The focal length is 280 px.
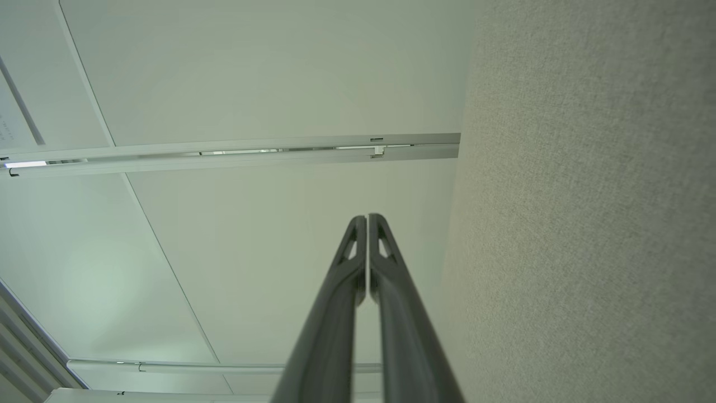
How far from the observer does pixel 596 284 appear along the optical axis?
148 millimetres

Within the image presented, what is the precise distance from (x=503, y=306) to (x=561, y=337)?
6.4cm

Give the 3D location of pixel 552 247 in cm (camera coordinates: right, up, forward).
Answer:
(12.8, -3.1, 17.8)

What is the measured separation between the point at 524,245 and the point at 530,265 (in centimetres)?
1.5

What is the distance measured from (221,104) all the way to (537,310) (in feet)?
1.836

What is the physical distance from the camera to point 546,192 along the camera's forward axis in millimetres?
182

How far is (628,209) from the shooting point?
12.8cm

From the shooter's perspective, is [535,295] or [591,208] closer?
[591,208]

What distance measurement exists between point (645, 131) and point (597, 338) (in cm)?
11.3

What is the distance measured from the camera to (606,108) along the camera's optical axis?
136 millimetres

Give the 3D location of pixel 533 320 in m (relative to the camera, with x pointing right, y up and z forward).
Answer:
(0.130, -0.089, 0.200)

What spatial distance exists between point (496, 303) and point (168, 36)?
619 millimetres

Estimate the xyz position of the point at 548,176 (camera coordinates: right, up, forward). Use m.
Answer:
(0.126, 0.015, 0.179)

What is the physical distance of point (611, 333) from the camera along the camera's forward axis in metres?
0.141

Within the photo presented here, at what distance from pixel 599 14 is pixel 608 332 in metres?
0.167

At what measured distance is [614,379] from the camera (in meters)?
0.141

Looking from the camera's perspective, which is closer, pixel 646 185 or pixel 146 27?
pixel 646 185

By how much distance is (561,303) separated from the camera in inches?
6.82

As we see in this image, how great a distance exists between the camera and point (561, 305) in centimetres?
17.3

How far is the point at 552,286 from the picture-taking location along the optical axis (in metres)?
0.180

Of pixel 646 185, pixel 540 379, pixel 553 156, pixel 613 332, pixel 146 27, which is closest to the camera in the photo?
pixel 646 185

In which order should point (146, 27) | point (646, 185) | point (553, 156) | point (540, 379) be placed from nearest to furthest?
1. point (646, 185)
2. point (553, 156)
3. point (540, 379)
4. point (146, 27)

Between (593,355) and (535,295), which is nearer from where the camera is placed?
(593,355)
